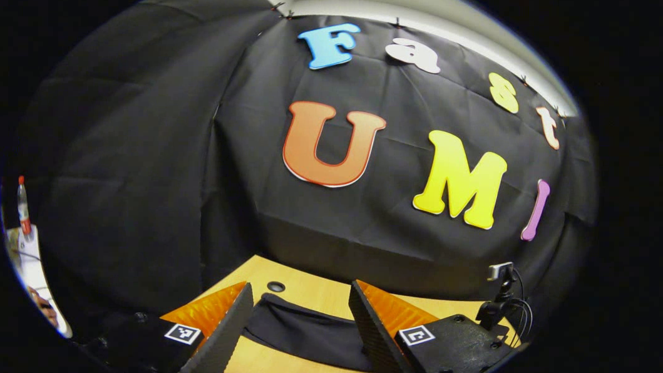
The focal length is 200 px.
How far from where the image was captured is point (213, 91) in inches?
21.09

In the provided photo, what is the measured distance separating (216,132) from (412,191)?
650mm

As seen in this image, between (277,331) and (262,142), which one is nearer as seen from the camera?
(277,331)

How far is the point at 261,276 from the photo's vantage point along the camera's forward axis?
0.545 metres

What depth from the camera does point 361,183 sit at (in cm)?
54.8

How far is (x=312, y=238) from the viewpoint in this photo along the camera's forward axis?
0.575 metres

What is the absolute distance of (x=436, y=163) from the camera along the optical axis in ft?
1.717

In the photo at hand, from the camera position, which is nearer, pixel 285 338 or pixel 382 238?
pixel 285 338

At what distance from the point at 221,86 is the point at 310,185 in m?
0.516

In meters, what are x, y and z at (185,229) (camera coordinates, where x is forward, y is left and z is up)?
(0.562, 0.521, -0.165)

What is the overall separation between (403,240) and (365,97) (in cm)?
48.3

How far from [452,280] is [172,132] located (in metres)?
1.098

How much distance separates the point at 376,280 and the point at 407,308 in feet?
1.849

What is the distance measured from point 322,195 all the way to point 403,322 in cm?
49.5

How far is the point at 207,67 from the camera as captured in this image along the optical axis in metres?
0.478

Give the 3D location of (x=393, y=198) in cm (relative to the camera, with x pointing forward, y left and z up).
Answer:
(54.5, -17.5, -3.6)

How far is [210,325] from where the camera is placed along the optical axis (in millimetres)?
58

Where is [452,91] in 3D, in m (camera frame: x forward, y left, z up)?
(0.491, -0.397, 0.352)

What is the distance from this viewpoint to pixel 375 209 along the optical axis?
55.2 cm

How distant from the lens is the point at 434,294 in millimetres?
558
